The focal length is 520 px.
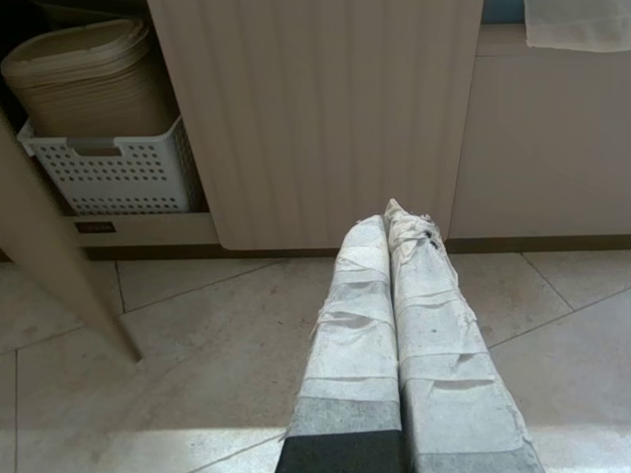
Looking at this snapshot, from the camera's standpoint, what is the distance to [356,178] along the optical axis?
0.822 metres

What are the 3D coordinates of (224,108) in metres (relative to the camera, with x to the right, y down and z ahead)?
(-0.127, -0.180, 0.748)

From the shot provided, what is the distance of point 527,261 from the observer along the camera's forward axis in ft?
3.057

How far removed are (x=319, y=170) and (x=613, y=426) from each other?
1.894ft

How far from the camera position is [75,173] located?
89.6cm

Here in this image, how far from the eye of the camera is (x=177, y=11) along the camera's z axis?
2.141 ft

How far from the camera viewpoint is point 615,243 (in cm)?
91.8

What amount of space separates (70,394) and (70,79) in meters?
0.485

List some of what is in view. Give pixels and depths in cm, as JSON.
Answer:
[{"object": "white perforated basket", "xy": [109, 174], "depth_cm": 89.2}]

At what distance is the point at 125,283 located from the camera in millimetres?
985

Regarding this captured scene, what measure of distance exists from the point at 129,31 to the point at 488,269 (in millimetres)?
707

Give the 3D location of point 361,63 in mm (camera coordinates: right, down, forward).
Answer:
(62, -228, 687)

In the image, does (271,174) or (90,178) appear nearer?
(271,174)

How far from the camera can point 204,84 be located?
2.372 feet

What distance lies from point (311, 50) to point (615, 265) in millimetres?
665

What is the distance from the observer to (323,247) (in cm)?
93.8

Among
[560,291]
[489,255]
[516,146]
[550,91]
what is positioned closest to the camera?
[550,91]

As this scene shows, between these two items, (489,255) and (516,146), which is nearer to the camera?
(516,146)
